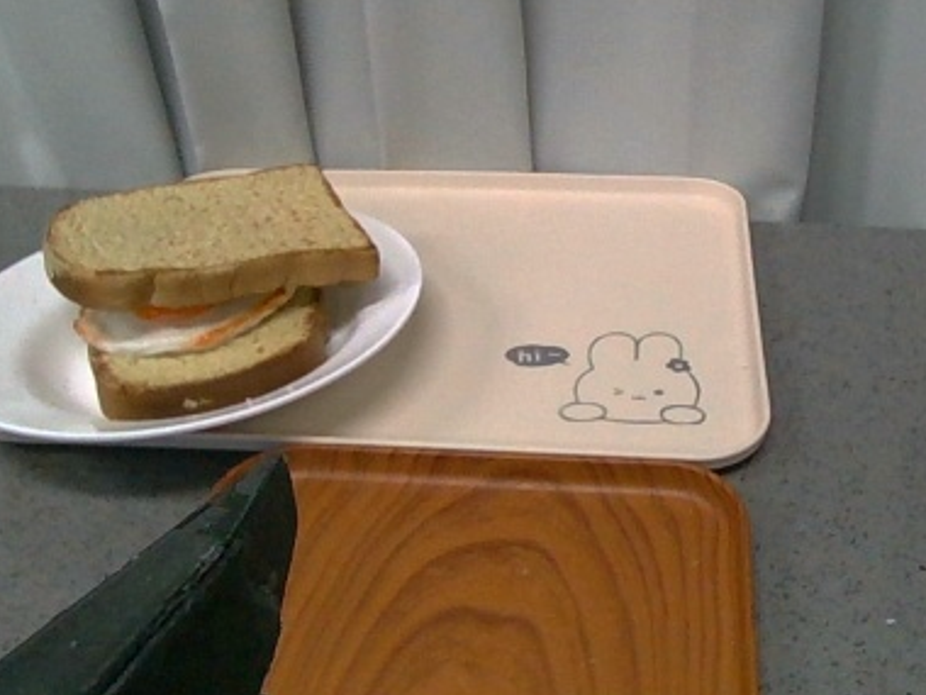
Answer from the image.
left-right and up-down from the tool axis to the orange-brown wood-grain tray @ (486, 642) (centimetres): left by 4.8 / down by 22.7
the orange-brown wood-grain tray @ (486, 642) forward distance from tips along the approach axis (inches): 6.3
